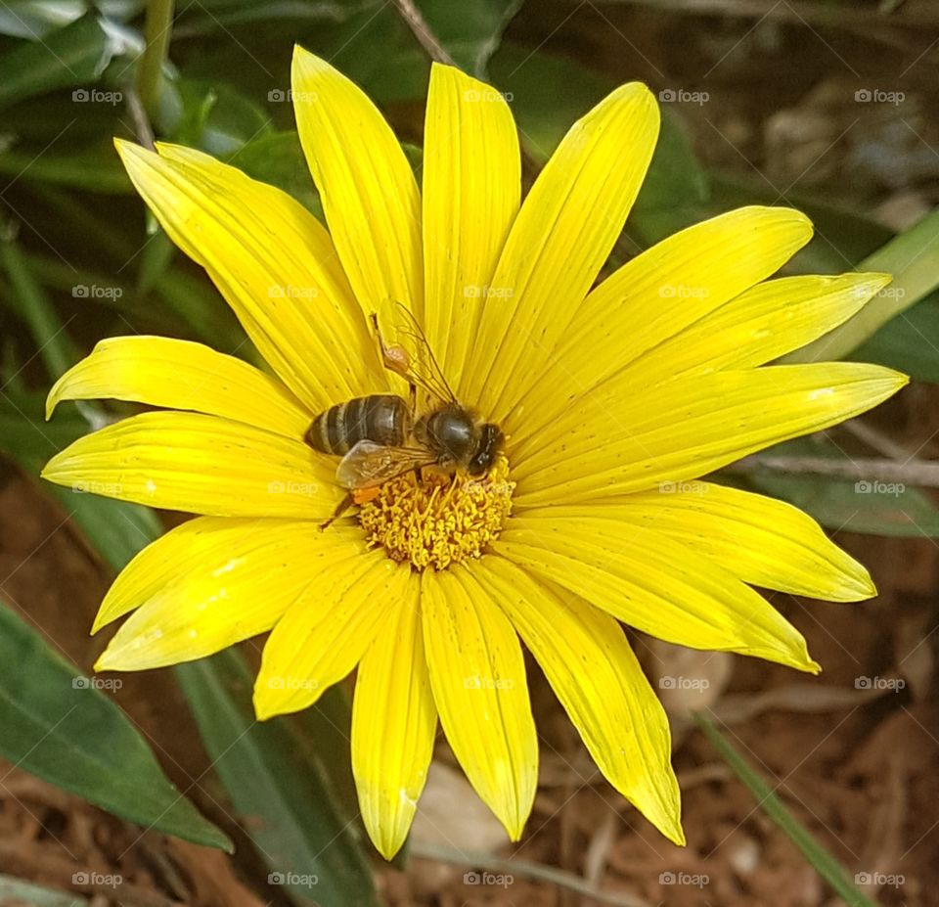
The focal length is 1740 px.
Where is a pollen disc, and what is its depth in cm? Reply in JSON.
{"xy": [439, 516], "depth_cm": 12.6}
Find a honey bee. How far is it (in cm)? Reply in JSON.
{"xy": [401, 427], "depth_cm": 12.2}
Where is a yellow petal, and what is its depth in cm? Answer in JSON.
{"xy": [686, 427], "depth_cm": 11.7}
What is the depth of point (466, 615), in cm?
11.7
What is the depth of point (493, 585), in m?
0.121
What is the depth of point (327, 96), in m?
0.117
